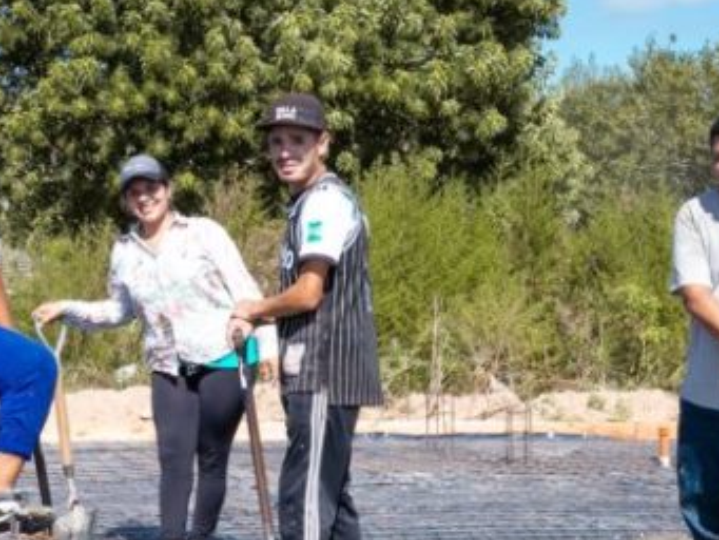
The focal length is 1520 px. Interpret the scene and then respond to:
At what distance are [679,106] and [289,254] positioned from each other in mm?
26486

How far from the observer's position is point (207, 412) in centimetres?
477

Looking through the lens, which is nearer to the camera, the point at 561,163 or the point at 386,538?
the point at 386,538

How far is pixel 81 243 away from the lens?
1271cm

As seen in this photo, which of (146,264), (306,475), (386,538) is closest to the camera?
(306,475)

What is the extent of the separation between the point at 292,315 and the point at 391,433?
5.66m

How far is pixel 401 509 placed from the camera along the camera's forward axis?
6394mm

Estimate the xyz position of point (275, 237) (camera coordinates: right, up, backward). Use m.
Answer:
(-0.66, 0.26, -12.08)

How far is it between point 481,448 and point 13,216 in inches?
448

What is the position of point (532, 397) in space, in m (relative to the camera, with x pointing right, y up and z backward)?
(1.32, -0.97, -11.47)

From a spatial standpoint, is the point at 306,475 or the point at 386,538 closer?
the point at 306,475

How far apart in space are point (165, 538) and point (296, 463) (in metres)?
1.10

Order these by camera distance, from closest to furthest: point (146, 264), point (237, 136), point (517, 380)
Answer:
point (146, 264), point (517, 380), point (237, 136)

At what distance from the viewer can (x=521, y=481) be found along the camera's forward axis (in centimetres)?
724

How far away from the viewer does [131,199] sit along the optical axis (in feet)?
15.6

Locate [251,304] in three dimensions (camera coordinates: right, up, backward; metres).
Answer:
(-0.27, -0.09, -3.90)

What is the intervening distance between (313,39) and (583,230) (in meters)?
6.35

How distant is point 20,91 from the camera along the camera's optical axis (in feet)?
61.7

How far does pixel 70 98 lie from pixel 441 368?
26.1ft

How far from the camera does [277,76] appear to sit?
17.8 meters

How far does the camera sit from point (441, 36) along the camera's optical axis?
63.4ft

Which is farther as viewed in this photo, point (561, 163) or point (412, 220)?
point (561, 163)

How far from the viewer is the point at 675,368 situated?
38.8 ft
